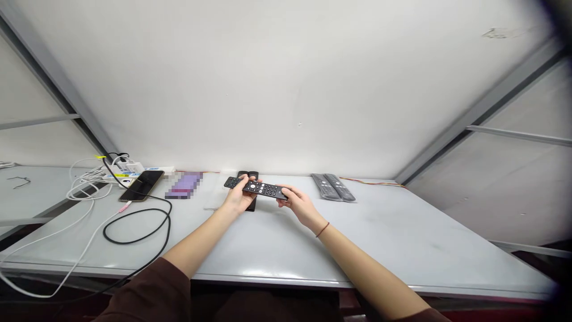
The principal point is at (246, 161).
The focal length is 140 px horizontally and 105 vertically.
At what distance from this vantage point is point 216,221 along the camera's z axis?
0.988 ft

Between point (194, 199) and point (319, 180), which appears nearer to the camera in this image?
point (194, 199)

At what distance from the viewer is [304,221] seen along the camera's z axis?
0.32m

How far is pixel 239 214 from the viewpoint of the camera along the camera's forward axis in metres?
0.33

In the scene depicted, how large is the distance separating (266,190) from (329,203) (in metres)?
0.24

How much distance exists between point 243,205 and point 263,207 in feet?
0.34

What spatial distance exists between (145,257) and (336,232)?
387 millimetres

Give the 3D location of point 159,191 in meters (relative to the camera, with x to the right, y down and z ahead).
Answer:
(-0.290, 0.132, 0.471)

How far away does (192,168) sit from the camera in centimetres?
60.7

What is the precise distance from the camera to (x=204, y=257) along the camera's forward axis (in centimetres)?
27.0

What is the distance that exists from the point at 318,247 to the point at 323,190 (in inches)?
8.85

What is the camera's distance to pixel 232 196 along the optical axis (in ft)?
1.12

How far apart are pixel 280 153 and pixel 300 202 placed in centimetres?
30.9

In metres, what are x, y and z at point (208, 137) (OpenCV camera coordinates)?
(-0.152, -0.125, 0.556)

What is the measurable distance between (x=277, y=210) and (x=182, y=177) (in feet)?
1.25

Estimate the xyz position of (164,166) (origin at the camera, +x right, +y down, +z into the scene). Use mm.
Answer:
(-343, 25, 592)

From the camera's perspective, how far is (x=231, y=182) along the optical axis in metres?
0.38

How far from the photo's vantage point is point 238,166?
59.6 cm

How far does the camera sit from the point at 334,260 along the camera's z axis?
0.28 m
